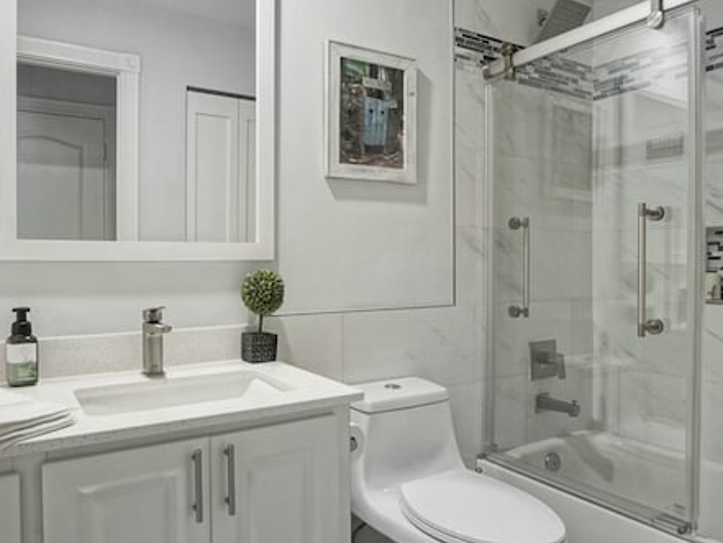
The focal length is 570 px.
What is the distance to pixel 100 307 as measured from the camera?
1.50 m

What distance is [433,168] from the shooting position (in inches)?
83.6

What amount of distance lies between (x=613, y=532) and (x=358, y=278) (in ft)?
3.59

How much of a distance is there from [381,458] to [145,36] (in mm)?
1394

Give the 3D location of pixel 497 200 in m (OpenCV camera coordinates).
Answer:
(0.53, -0.28, 2.23)

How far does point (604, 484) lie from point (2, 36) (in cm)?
212

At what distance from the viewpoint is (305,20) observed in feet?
5.89

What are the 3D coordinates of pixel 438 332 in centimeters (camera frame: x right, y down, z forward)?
(29, 22, 215)

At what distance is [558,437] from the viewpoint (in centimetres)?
209

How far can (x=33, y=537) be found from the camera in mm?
1013

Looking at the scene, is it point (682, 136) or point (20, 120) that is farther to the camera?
point (682, 136)

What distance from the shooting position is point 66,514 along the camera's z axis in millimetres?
1026

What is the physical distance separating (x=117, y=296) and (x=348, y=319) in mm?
725

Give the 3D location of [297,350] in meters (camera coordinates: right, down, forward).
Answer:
(-0.20, 0.25, 1.80)

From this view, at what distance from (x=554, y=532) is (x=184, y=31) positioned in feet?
5.43

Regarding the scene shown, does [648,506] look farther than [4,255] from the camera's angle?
Yes

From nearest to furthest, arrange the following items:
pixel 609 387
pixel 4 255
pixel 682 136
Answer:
1. pixel 4 255
2. pixel 682 136
3. pixel 609 387

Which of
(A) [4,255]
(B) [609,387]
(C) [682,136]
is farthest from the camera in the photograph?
(B) [609,387]

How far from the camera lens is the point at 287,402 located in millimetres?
1239

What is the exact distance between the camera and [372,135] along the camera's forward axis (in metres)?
1.94

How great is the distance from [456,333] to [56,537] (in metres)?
1.50

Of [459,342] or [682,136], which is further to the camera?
[459,342]

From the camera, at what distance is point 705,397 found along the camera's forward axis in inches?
86.6
